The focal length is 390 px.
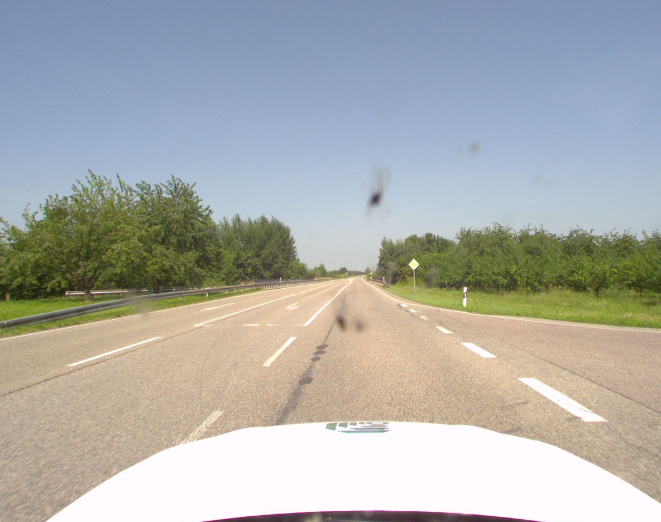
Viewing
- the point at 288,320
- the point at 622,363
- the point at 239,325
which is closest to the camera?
the point at 622,363

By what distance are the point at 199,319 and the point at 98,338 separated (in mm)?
4116

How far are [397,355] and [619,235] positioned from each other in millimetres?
83228

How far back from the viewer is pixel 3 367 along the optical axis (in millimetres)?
6893

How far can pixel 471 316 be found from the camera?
14.0 metres

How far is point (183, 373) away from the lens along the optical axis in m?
6.26

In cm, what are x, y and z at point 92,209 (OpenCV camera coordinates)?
(-1551, -328, 2666)

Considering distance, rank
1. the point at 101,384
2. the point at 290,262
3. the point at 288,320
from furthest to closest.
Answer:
the point at 290,262 → the point at 288,320 → the point at 101,384

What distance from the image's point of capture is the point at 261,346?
333 inches

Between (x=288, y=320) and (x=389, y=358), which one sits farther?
(x=288, y=320)

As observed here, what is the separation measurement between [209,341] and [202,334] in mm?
1185

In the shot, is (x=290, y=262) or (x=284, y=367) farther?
(x=290, y=262)

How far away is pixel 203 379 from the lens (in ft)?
19.2

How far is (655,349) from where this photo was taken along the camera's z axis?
287 inches

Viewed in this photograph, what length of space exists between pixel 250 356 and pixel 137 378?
6.52 ft

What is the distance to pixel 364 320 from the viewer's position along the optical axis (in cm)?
1288

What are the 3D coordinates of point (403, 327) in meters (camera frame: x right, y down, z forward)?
(2.14, 1.91, 11.19)

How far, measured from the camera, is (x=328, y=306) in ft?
62.6

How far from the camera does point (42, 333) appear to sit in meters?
11.2

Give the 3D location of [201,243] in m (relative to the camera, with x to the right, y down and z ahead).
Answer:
(-10.88, -1.42, 34.04)

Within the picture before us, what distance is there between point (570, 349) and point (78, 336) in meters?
11.8

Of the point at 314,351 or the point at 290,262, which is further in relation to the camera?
the point at 290,262

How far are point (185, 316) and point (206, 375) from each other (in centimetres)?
969
